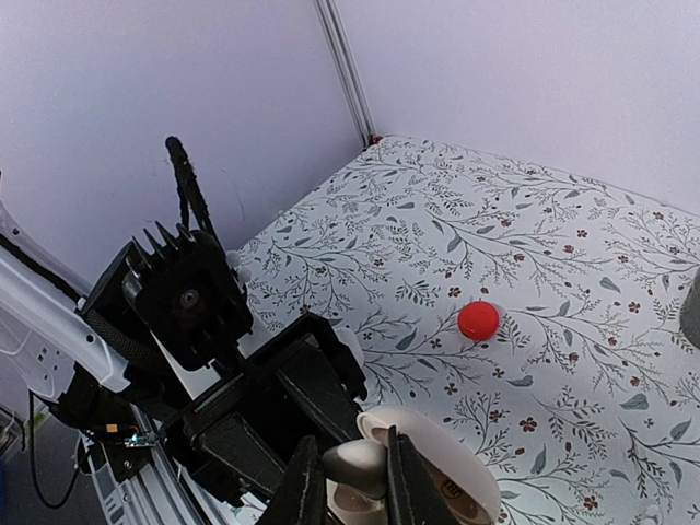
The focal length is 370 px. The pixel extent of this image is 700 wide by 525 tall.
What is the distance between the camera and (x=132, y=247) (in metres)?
0.111

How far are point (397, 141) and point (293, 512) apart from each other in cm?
81.8

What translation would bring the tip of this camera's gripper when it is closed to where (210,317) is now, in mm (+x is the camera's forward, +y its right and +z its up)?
(33, -52, 32)

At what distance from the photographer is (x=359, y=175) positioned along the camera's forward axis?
746mm

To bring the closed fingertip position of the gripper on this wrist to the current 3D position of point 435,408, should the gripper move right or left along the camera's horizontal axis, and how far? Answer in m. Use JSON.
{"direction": "right", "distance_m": 0.087}

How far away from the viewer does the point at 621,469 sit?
0.248m

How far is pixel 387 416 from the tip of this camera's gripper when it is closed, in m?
0.014

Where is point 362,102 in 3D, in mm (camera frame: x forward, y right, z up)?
(821, 27, 369)

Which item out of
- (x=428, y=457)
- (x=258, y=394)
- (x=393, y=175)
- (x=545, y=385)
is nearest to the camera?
(x=428, y=457)

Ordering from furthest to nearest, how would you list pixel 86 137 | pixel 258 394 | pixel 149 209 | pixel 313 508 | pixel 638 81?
pixel 149 209 → pixel 86 137 → pixel 638 81 → pixel 258 394 → pixel 313 508

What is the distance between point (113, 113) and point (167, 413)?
0.508 metres

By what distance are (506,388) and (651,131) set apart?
427mm

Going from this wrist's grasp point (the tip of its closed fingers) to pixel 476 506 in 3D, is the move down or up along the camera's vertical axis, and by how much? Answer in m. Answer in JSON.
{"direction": "down", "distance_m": 0.025}

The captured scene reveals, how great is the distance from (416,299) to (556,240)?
0.721 feet

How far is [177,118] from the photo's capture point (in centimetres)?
58.1

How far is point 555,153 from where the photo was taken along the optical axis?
56.2 cm

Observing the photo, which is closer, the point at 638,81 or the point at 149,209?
the point at 638,81

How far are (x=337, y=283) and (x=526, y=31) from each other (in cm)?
48.6

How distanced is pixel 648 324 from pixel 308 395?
41.3cm

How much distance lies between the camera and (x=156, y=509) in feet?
1.133

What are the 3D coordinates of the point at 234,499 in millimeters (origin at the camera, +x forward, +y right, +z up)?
(160, -60, -124)

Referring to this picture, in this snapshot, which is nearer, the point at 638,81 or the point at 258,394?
the point at 258,394

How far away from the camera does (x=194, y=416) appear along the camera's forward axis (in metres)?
0.145

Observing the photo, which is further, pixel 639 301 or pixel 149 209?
pixel 149 209

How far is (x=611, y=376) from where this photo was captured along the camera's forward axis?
31.6 cm

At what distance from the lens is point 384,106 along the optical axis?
2.591 ft

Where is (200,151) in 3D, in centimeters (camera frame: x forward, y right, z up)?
(63.5, -27.9, 20.1)
